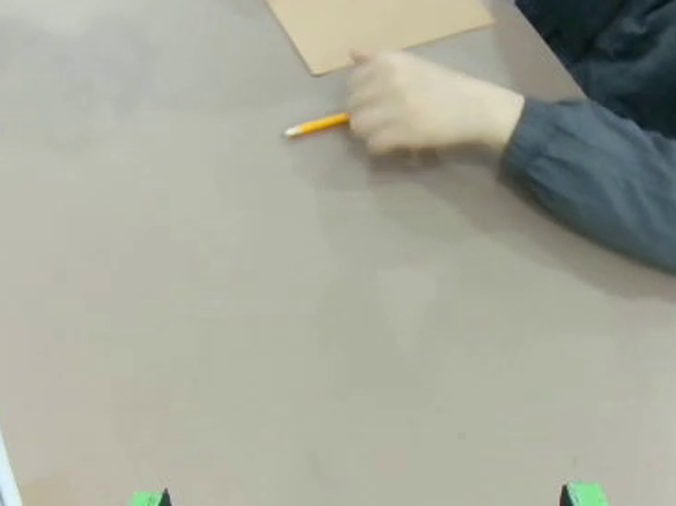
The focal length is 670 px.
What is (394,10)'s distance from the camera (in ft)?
2.171

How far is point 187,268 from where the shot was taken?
1.705ft

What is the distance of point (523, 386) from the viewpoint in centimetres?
48.8

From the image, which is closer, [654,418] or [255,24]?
[654,418]

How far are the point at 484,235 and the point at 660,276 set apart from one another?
0.162 meters

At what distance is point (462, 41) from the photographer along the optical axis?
0.648 meters

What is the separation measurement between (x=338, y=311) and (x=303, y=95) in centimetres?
21.4

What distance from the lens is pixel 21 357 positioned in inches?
18.91

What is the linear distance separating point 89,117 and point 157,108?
0.065m

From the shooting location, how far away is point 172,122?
58.4 centimetres

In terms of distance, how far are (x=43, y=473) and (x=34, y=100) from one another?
0.350 m

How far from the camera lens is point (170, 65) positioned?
0.615 metres

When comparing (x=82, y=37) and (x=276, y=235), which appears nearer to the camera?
(x=276, y=235)

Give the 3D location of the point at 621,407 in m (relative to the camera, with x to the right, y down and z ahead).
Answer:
(0.222, 0.118, 0.484)

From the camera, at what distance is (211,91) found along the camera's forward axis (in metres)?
0.602

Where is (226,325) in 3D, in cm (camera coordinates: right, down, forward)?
(-8.5, 5.4, 50.0)

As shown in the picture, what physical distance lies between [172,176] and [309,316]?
173 mm

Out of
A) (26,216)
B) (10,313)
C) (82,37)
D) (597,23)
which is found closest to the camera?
(10,313)

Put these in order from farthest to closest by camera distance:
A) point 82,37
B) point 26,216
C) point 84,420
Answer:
point 82,37
point 26,216
point 84,420

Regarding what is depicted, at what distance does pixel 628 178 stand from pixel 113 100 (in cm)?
45.4

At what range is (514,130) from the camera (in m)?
0.513

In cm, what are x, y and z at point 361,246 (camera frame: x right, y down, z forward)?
(1.8, -0.5, 53.6)

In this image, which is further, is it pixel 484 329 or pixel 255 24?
pixel 255 24
